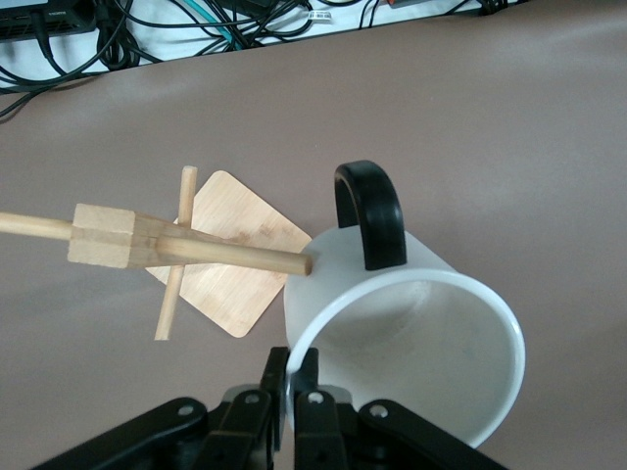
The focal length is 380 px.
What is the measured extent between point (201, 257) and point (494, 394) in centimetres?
14.5

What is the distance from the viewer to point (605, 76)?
55.2cm

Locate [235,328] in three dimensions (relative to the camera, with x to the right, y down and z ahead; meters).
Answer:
(-0.103, 0.114, 0.482)

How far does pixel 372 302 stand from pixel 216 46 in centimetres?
44.3

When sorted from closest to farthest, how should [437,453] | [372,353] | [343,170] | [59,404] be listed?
1. [437,453]
2. [343,170]
3. [372,353]
4. [59,404]

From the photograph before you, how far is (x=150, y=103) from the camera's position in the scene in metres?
0.494

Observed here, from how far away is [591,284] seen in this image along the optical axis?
0.535 metres

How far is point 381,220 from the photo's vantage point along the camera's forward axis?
0.138 meters

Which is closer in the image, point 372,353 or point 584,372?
point 372,353

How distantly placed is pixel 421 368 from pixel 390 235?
0.100 meters

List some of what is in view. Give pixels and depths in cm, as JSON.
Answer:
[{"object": "rack peg", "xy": [226, 255], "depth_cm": 18.3}, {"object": "black handle", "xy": [371, 210], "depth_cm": 13.7}]

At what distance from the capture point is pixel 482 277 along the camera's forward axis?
52.2cm

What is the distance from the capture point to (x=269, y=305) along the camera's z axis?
0.496 metres

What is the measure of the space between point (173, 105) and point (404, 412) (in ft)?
1.626

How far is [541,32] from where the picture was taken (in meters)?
0.546

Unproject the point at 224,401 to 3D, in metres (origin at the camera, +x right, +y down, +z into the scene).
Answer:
(-0.030, 0.053, 0.123)

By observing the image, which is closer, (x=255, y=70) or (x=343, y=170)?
(x=343, y=170)

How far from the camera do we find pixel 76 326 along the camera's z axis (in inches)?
18.68
